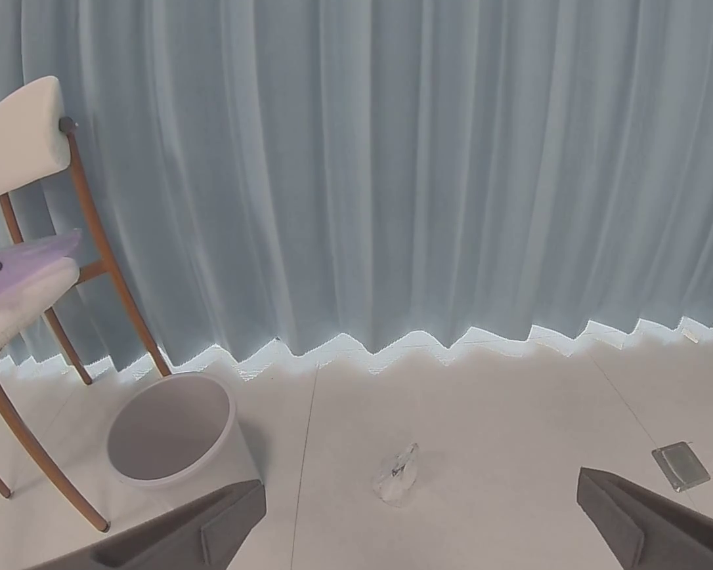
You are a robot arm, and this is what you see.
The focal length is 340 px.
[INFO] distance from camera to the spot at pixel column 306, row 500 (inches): 22.2
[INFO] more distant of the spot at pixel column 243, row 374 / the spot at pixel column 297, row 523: spot at pixel column 243, row 374
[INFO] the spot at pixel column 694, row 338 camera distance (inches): 28.7
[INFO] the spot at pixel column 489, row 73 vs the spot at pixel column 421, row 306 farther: spot at pixel column 421, row 306
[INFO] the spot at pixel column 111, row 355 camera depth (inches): 36.8
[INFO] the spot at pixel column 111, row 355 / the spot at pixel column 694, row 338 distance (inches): 71.4
